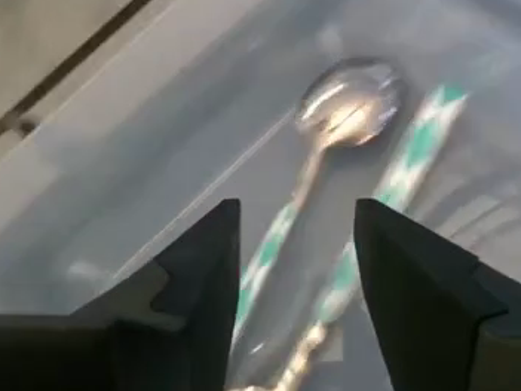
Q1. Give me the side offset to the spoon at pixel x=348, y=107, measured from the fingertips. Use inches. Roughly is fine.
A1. 1 inch right

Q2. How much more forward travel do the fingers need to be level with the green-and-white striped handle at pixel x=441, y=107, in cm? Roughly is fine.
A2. 8 centimeters

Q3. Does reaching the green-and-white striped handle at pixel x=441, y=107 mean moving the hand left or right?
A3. Right

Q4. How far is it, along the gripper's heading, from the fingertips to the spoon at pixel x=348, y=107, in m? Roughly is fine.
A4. 0.10 meters

